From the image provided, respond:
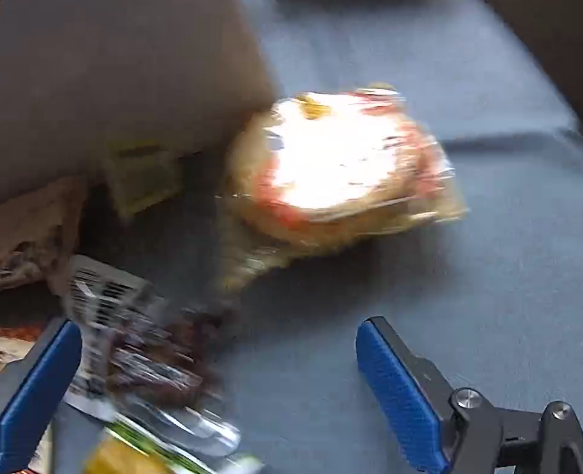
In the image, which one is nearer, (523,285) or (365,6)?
(523,285)

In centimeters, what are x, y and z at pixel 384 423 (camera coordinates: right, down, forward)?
(3.5, 6.5, 11.7)

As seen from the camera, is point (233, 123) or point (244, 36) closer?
point (244, 36)

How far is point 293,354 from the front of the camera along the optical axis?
0.133m

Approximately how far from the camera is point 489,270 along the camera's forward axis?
132 mm

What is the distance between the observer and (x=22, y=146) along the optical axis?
0.476 feet

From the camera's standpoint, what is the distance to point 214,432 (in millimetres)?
125

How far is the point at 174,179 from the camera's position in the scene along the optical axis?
0.170m

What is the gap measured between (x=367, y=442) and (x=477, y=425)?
0.058 meters

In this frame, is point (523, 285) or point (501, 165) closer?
point (523, 285)

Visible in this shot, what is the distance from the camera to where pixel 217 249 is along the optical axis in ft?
0.517

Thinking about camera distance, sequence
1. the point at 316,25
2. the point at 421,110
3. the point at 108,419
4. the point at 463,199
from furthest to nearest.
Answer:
1. the point at 316,25
2. the point at 421,110
3. the point at 463,199
4. the point at 108,419

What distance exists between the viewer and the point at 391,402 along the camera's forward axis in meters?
0.094

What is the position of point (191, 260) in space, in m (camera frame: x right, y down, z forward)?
(-0.043, 0.010, 0.158)

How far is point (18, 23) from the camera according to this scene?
9.4 centimetres

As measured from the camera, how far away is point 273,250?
13.0 cm

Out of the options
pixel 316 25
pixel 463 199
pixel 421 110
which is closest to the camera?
pixel 463 199

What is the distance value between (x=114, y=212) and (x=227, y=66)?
9.6cm

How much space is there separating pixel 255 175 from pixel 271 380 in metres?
0.076

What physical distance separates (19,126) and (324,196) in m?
0.141

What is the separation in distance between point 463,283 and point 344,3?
196 mm

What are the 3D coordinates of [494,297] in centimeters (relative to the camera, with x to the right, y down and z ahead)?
(7.9, 2.3, 12.7)

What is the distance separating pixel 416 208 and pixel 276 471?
10.4 cm
